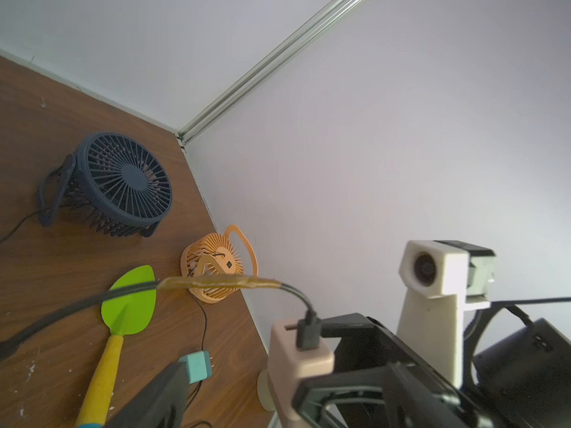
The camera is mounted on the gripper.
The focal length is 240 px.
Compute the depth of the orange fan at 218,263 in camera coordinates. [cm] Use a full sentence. The orange fan at 218,263 sits 43.4 centimeters from the camera.
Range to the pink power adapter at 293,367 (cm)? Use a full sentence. The depth at the pink power adapter at 293,367 is 13.1 centimeters.
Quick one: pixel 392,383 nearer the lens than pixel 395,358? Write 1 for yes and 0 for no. 1
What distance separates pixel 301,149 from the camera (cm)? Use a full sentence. The estimated depth of pixel 301,149 from the camera is 60.6 centimeters.
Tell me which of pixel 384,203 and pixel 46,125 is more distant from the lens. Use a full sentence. Between pixel 384,203 and pixel 46,125, the greater distance from the camera belongs to pixel 384,203.
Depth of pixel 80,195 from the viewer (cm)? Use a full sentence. Relative to the camera, pixel 80,195 sits at a depth of 30.7 centimeters.
